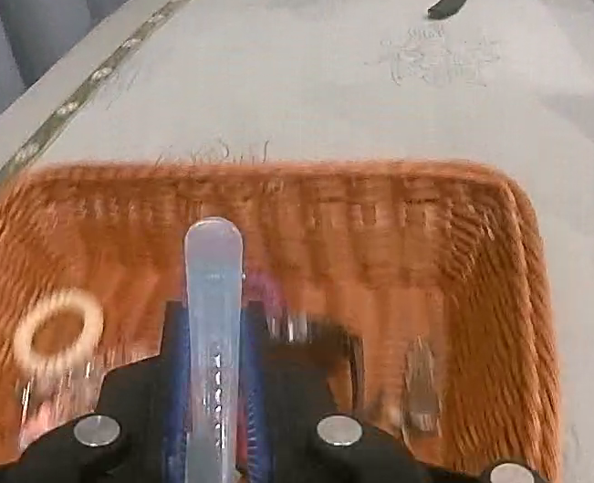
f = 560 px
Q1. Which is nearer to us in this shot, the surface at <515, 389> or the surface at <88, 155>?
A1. the surface at <515, 389>

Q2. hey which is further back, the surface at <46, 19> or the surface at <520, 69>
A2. the surface at <46, 19>

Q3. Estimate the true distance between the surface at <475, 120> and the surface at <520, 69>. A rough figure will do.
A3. 0.11 meters

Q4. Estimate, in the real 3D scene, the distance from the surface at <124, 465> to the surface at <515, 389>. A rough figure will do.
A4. 0.16 meters

